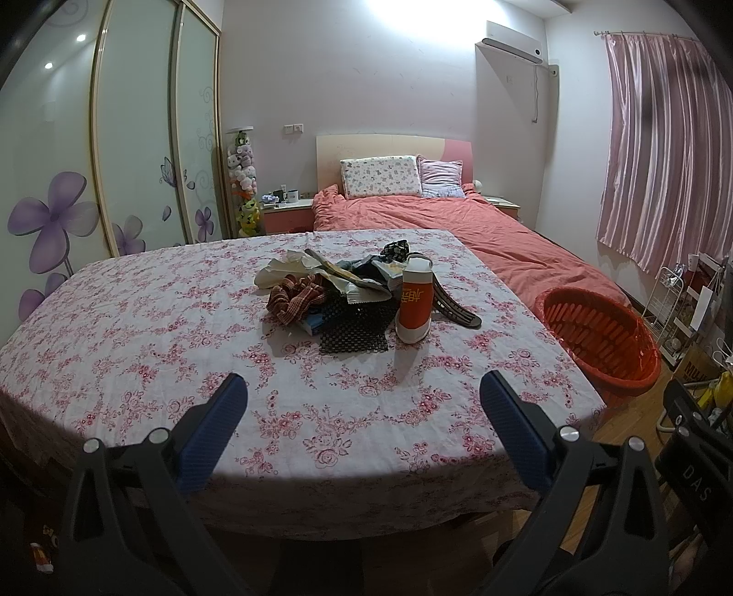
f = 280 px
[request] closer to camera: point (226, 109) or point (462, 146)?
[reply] Point (226, 109).
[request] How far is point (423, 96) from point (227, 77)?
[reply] 1.80 metres.
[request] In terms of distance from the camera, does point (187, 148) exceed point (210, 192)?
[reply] Nope.
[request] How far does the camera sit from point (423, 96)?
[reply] 2.08 metres.
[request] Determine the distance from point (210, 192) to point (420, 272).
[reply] 2.24 metres.
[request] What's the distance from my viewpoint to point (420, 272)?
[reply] 0.30 metres.
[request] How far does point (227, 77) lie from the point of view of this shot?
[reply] 1.68 metres.
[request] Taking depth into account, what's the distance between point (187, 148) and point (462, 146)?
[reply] 2.36 metres.
